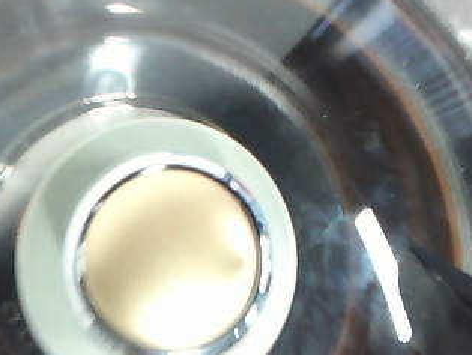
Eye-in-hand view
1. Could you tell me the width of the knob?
3.9 cm
